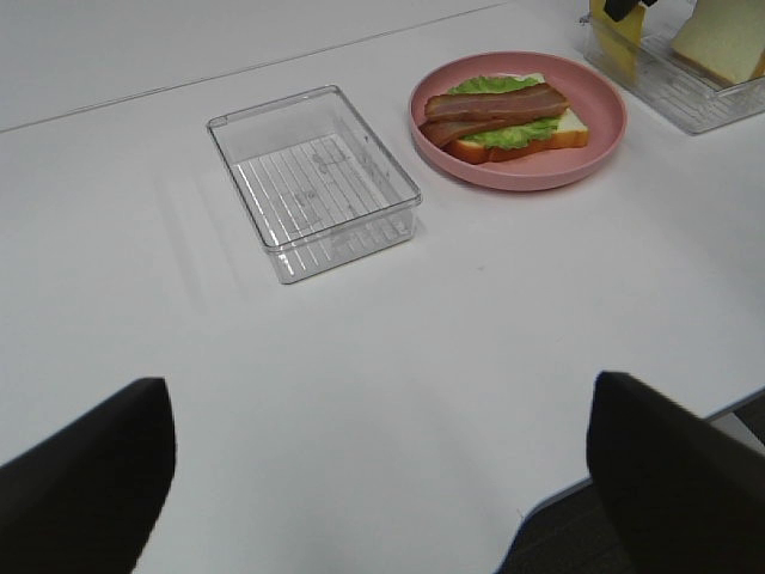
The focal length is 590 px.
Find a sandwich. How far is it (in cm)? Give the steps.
Location: (493, 118)
Edge pixels: (419, 125), (573, 111)
Apparent size = √((573 - 419)² + (125 - 111)²) = 155 px
Real size ≈ 15.0 cm
Depth = focal length · real size / apparent size = 590 · 15.0 / 155 = 57.1 cm
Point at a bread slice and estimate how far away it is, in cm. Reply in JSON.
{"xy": [721, 38], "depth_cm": 62.7}
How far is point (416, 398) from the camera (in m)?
0.404
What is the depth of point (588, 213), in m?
0.519
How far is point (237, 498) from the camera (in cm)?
36.4
